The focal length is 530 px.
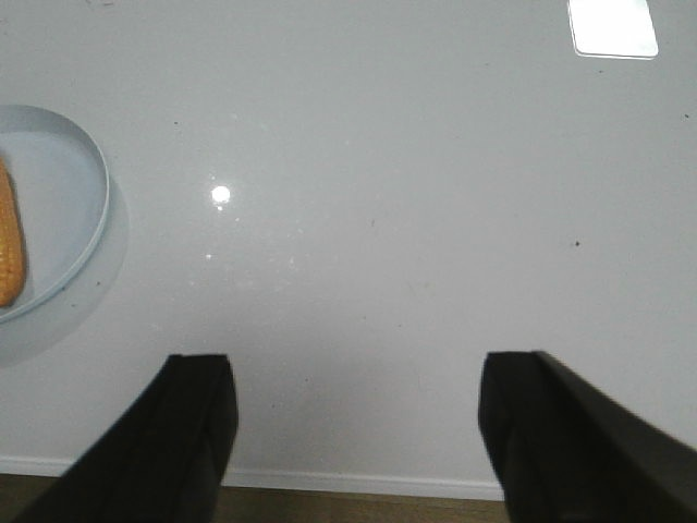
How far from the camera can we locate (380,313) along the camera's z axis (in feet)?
1.228

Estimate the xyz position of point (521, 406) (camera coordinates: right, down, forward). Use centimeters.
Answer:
(3.0, 2.7, 9.3)

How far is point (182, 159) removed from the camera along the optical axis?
1.396 feet

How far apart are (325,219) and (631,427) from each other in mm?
333

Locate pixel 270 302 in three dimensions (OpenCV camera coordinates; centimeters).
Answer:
(-5.2, 3.8, 37.6)

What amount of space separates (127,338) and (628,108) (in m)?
0.433

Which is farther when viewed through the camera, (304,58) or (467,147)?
(304,58)

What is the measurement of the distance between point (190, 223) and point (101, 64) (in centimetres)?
18.0

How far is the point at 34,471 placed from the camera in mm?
328

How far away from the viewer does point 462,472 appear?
332 mm

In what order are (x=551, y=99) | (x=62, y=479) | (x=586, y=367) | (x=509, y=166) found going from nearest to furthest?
(x=62, y=479), (x=586, y=367), (x=509, y=166), (x=551, y=99)

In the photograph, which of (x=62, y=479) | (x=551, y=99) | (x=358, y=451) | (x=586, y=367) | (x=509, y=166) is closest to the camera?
(x=62, y=479)

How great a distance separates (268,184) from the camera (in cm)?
41.7

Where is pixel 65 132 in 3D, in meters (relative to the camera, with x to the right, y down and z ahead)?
(-0.221, -0.092, 0.429)

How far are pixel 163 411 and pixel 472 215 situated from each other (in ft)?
1.134

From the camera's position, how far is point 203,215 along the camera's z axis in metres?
0.405

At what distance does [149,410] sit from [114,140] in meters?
0.390

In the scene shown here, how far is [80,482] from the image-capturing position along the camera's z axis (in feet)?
0.247

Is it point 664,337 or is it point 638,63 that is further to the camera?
point 638,63

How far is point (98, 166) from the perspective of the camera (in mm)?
418

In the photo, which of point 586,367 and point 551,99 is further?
point 551,99

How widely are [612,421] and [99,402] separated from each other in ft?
1.108

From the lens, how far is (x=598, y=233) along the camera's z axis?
0.403 metres
